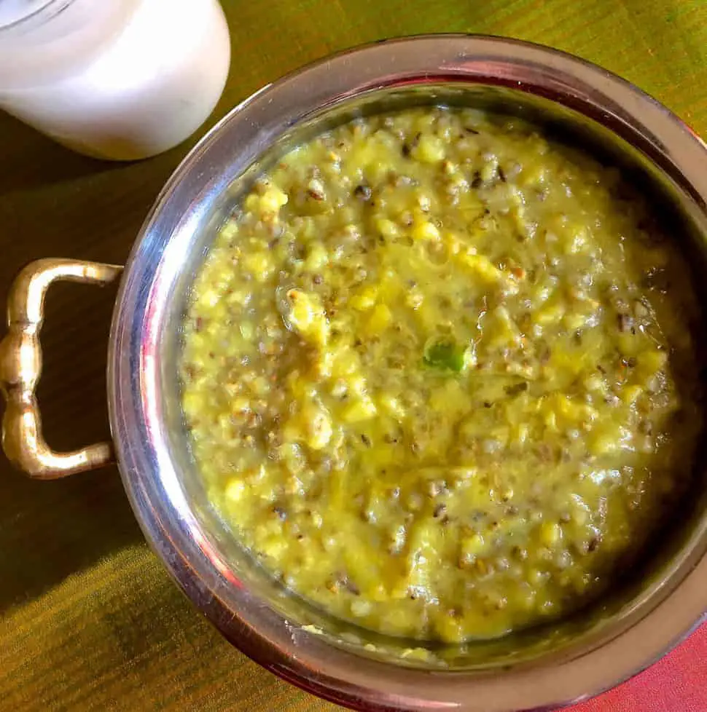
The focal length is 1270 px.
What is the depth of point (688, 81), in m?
0.324
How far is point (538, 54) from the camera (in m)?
0.288
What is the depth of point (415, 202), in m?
0.289
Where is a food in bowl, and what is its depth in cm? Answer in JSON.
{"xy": [442, 373], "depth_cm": 28.6}
